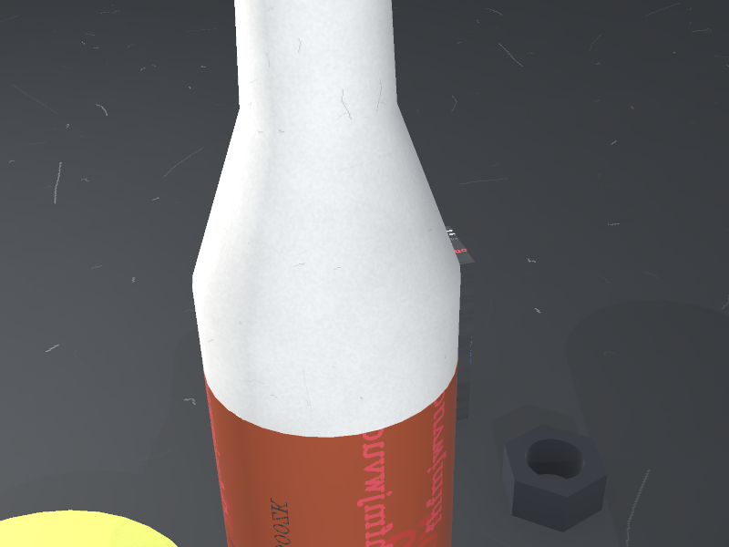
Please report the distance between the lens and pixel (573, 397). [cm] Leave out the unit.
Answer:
39.1
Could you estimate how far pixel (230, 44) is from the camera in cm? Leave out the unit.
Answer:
77.8
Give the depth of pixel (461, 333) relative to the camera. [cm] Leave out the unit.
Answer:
35.7
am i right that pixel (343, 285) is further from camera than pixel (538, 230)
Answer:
Nope.
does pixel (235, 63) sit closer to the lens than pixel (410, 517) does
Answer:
Nope.
